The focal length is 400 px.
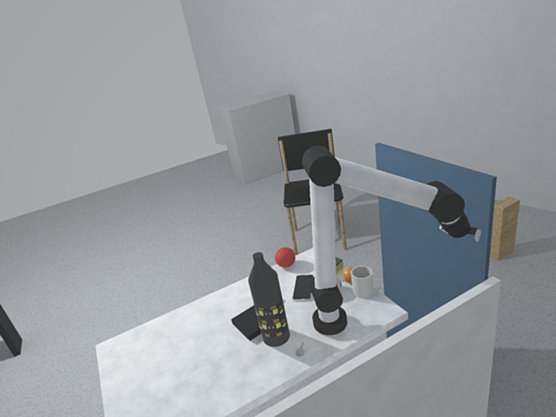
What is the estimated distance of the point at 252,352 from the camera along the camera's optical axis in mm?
1212

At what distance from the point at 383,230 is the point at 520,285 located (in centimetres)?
121.2

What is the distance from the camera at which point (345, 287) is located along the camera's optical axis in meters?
1.407

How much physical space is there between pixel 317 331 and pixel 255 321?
209 mm

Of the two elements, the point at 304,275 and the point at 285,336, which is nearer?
the point at 285,336

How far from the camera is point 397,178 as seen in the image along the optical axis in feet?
3.338

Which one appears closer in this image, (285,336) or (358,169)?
(358,169)

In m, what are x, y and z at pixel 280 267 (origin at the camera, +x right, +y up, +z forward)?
(0.010, -0.237, 1.578)

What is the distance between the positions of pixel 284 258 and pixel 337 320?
14.79 inches

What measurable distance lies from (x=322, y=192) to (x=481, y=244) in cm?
66.4

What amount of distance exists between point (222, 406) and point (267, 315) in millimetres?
266

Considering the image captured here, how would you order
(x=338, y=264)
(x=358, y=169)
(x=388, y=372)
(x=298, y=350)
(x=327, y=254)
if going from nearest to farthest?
(x=388, y=372), (x=358, y=169), (x=327, y=254), (x=298, y=350), (x=338, y=264)

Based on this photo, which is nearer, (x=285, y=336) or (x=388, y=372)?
(x=388, y=372)

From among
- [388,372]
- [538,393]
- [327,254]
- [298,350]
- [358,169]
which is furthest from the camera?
[538,393]

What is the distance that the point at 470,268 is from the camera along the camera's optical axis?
1413 mm

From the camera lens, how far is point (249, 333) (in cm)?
125.3

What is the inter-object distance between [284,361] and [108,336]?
74.87 inches

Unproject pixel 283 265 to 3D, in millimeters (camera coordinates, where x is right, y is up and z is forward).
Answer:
(23, -223, 1541)

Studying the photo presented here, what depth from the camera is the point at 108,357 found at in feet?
4.251

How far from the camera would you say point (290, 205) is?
113.31 inches

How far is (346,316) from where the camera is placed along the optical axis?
1234 millimetres

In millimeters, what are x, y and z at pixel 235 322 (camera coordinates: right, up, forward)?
(-142, -376, 1310)

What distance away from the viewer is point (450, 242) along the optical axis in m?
1.461
